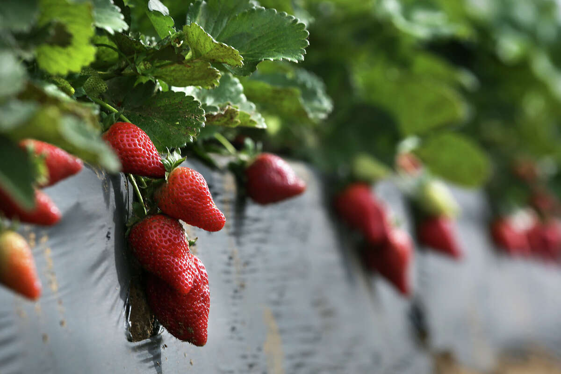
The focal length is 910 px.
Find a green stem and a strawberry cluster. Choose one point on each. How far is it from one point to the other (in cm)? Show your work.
Green stem: at (109, 108), depth ~ 48.3 cm
Strawberry cluster: at (168, 231), depth ~ 47.1 cm
Gap across the image ~ 7.2 cm
Depth gap = 48.3 - 47.1 = 1.2 cm
Distance = sqrt(gap across the image**2 + depth gap**2) = sqrt(7.2**2 + 1.2**2) = 7.3 cm
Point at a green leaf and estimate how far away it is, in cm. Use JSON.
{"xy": [61, 124], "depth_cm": 37.0}
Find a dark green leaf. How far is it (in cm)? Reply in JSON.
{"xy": [168, 118], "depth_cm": 48.6}
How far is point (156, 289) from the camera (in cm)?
48.5
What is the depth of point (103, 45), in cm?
48.3
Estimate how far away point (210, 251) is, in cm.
56.2
